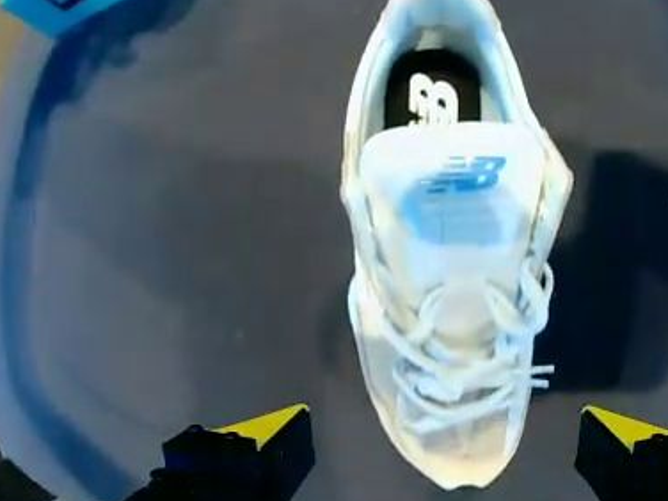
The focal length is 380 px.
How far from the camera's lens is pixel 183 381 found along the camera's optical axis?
0.287 metres

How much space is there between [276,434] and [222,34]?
0.328 meters

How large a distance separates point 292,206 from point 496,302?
0.170 metres

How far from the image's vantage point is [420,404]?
6.48 inches

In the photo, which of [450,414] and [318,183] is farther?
[318,183]

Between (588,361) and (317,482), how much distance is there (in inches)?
9.07

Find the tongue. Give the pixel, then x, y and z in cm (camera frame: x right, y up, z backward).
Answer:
(453, 185), at (3.9, 2.2, -11.9)

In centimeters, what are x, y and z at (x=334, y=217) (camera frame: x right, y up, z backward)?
(0.0, 2.2, -25.9)

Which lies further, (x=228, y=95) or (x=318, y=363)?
(x=228, y=95)

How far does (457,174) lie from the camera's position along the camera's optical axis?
11.7cm

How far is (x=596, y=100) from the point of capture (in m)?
0.217

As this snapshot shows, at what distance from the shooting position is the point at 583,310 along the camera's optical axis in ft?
0.706

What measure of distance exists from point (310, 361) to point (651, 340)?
25.9 centimetres

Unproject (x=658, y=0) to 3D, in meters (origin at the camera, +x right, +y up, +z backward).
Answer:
(0.281, 0.262, -0.199)

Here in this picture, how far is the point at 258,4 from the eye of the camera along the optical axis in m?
0.286

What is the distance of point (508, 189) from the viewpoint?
0.379 feet

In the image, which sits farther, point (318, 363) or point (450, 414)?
point (318, 363)

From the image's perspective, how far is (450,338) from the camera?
145 mm

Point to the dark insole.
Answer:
(432, 98)
